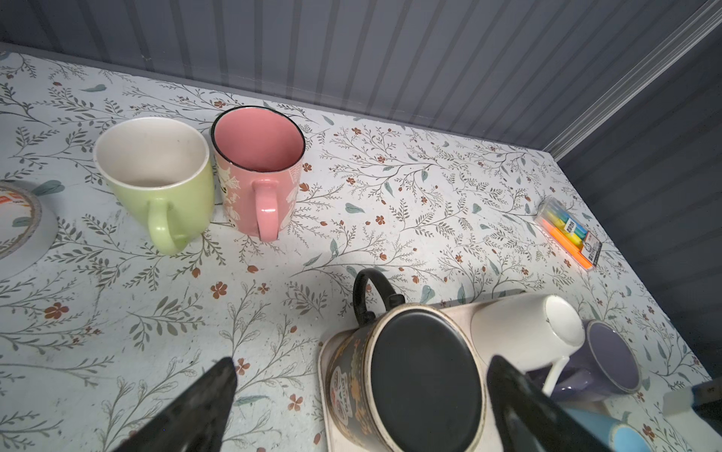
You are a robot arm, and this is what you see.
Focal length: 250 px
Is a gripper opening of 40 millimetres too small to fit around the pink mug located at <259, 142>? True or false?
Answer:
True.
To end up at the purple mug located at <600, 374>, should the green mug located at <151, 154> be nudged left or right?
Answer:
Right.
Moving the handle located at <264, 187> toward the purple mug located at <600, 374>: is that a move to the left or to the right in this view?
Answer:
Right.
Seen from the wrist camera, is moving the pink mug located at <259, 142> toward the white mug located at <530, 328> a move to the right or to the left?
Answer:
Right.
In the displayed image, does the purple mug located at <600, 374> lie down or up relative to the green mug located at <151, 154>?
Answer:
Down.
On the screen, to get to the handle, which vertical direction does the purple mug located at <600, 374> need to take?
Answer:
Up.
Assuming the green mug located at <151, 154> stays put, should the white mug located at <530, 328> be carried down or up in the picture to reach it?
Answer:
Up.
